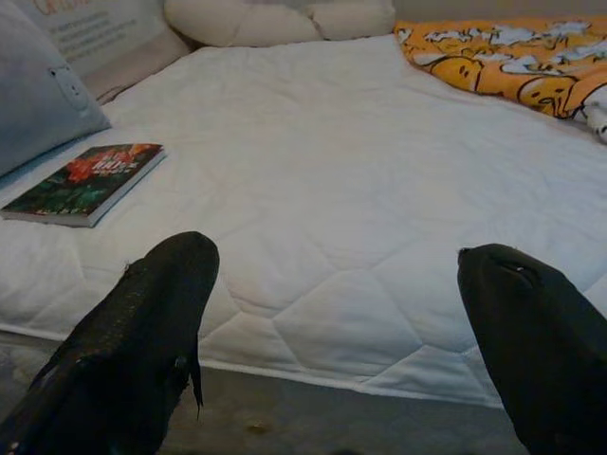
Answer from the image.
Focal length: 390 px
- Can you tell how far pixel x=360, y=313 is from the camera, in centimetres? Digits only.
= 39.2
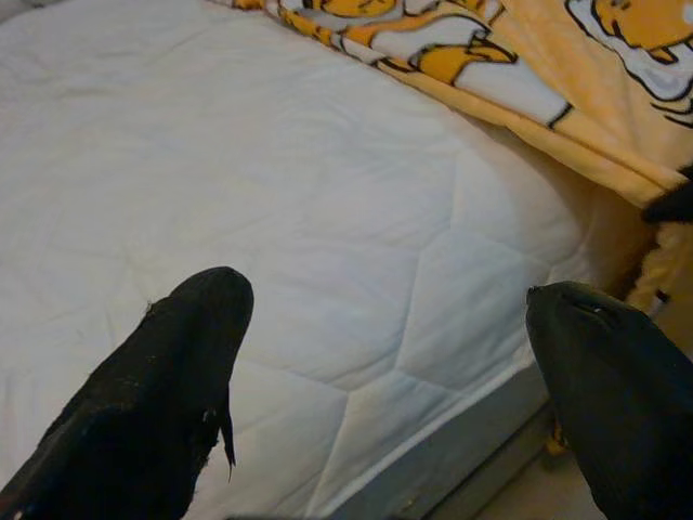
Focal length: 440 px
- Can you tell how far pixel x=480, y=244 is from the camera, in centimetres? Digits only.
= 34.0
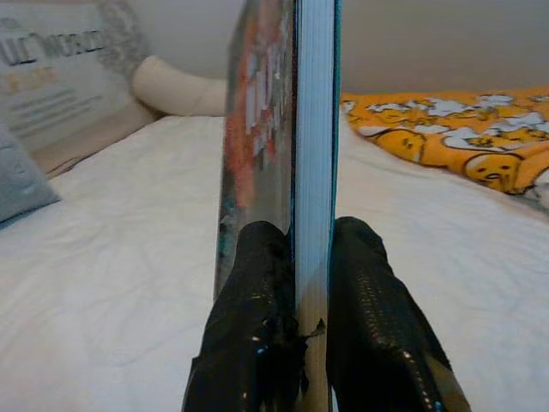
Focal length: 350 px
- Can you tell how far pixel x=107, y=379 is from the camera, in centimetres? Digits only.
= 34.0
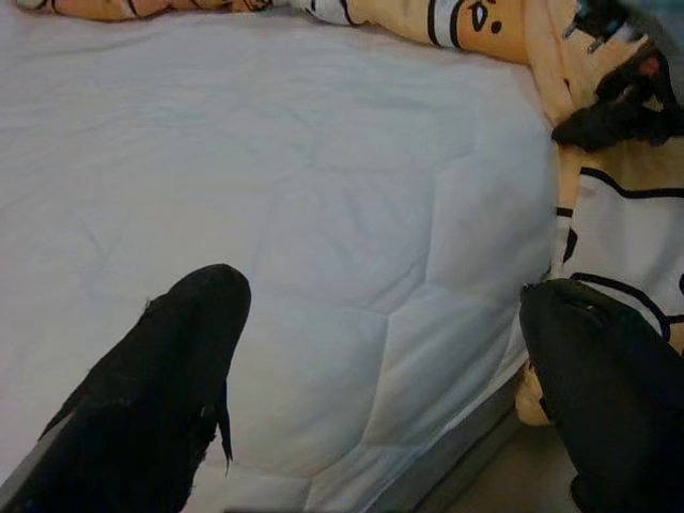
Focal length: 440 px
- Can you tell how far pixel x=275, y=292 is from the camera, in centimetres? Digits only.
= 29.1
